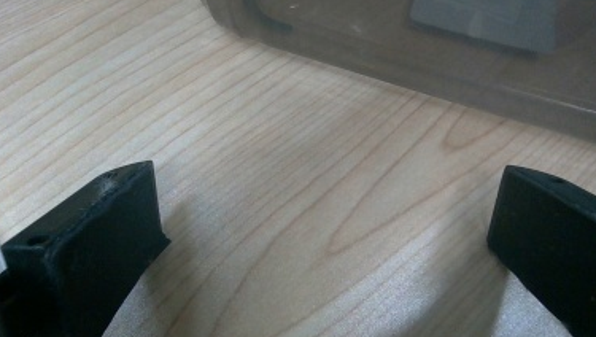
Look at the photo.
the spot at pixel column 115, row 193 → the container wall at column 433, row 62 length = 0.110 m
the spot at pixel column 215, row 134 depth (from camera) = 0.111 m
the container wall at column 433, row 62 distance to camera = 0.123 m
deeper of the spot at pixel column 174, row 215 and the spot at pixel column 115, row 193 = The spot at pixel column 174, row 215
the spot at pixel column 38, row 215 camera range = 0.098 m
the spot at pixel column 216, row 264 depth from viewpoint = 0.094 m
